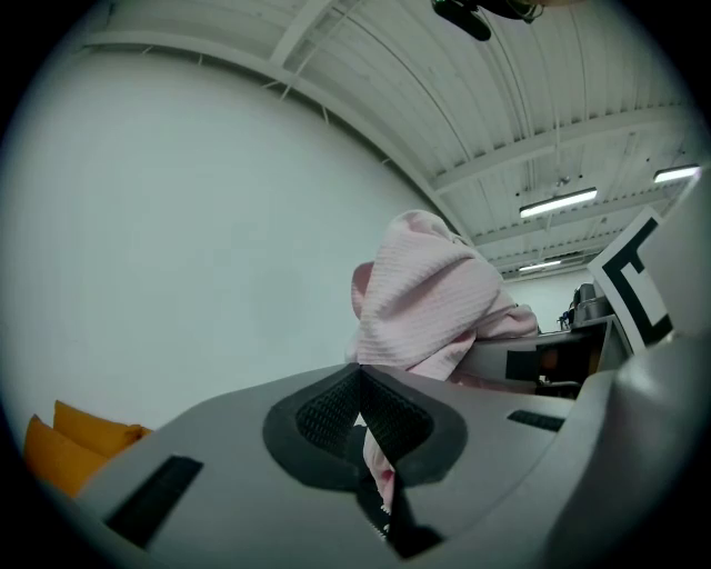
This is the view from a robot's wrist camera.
1. What distance separates point x=400, y=152 from the camera?
(A) 0.647 m (B) 1.200 m
(B)
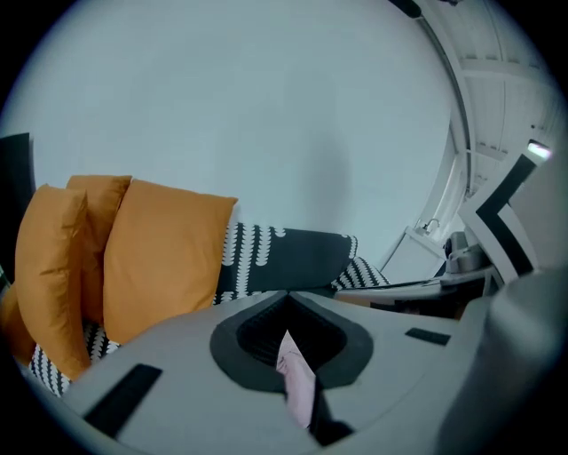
2. What distance separates point x=391, y=208 from the camera?
(A) 1.309 m (B) 0.800 m (C) 3.509 m (D) 2.143 m
(B)
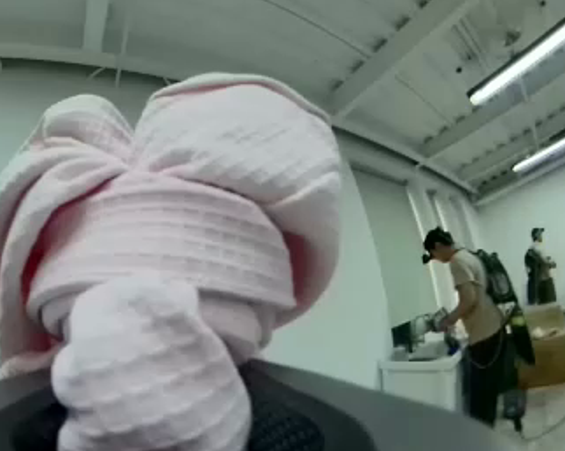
3. What distance separates point x=71, y=78 from the camera?
(A) 4.394 m (B) 9.186 m (C) 1.005 m (D) 2.102 m
(C)
